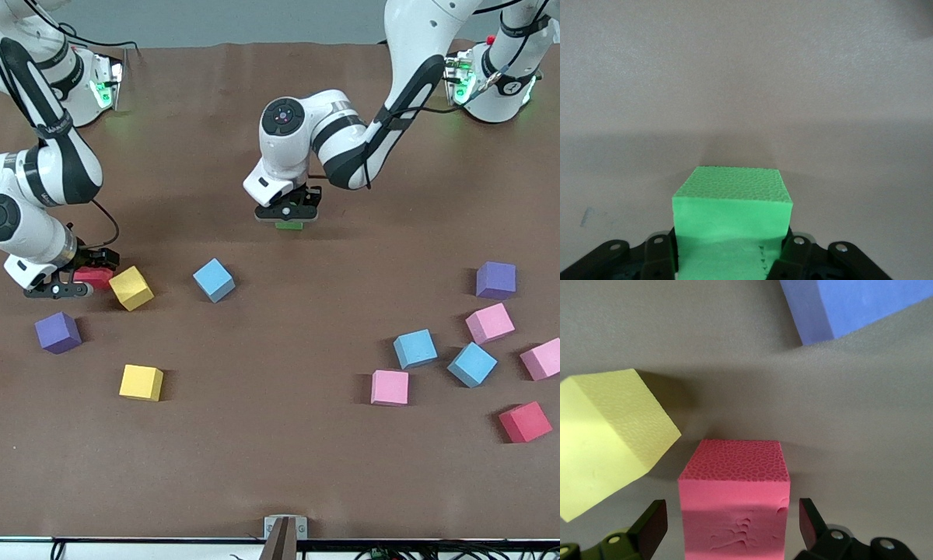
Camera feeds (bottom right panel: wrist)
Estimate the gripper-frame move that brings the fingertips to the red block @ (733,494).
0.3 cm right, 2.4 cm up, 3.8 cm back

